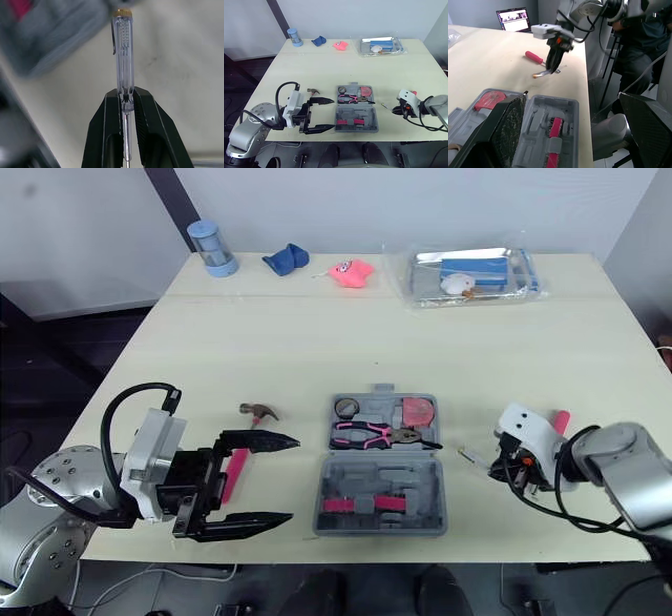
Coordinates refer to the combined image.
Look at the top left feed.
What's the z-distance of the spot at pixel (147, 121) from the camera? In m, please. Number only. 0.061
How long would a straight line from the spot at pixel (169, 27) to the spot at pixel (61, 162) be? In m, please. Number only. 0.200
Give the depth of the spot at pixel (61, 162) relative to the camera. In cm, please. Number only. 16.7
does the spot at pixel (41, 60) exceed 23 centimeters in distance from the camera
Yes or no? no
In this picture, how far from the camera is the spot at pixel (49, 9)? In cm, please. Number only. 15.4
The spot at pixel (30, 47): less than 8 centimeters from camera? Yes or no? no
